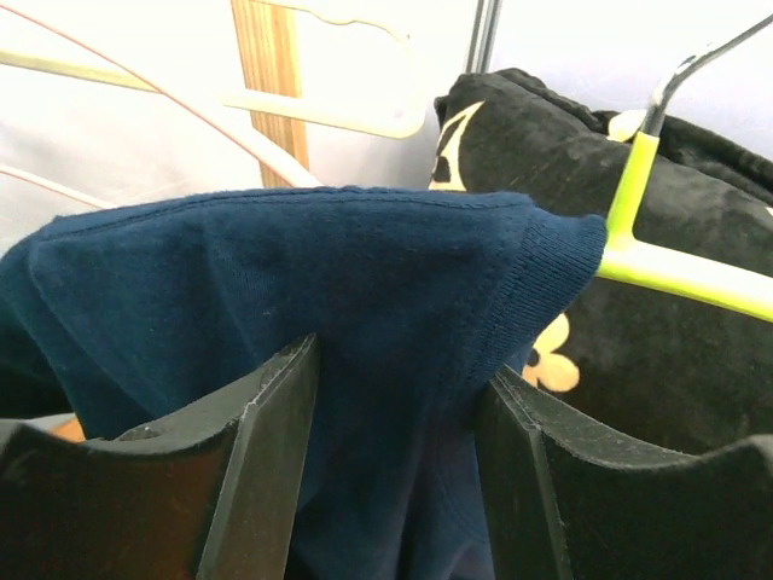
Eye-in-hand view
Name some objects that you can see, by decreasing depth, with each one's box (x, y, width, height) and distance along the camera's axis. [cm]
- black floral pillow: [431, 69, 342, 384], 39.7 cm
- beige plastic clothes hanger: [0, 0, 428, 139], 26.5 cm
- beige plastic clothes hanger: [0, 0, 321, 187], 19.7 cm
- green clothes hanger: [598, 14, 175, 307], 9.3 cm

